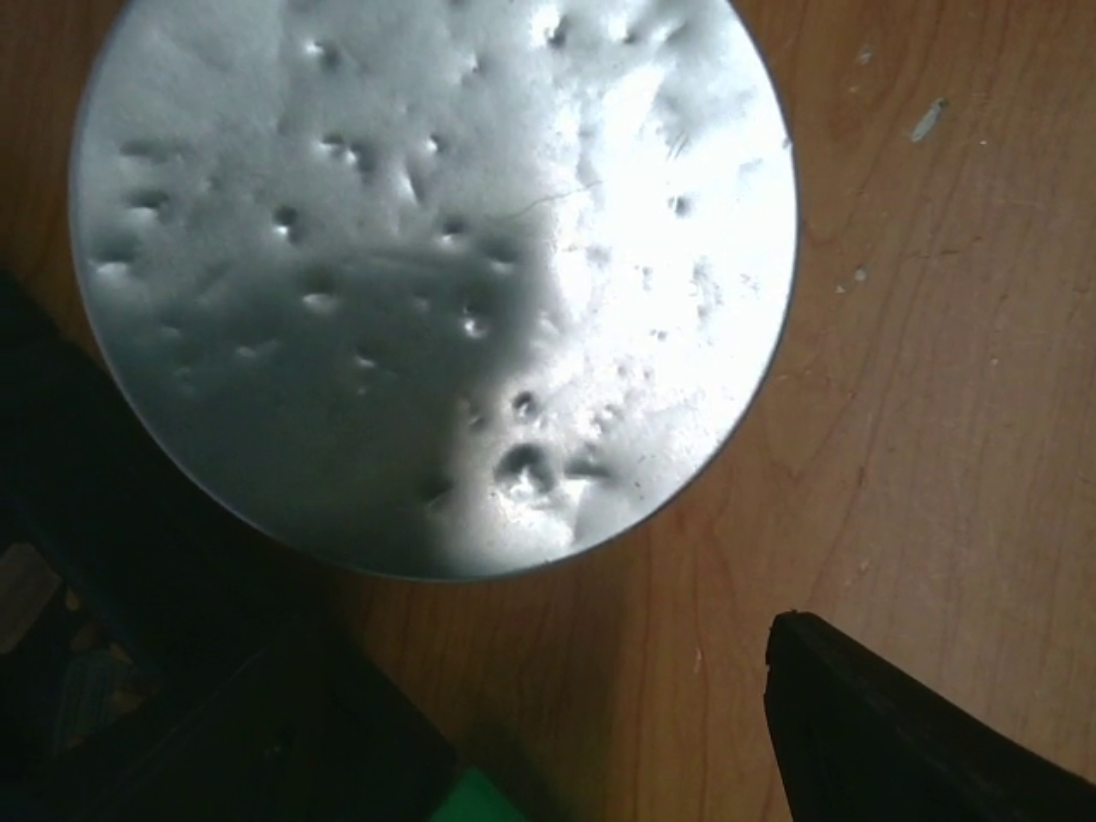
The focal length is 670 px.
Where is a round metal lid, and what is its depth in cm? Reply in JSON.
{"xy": [435, 266], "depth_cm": 8.2}
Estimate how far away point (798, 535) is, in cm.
14.5
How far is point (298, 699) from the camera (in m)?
0.09
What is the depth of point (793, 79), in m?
0.15
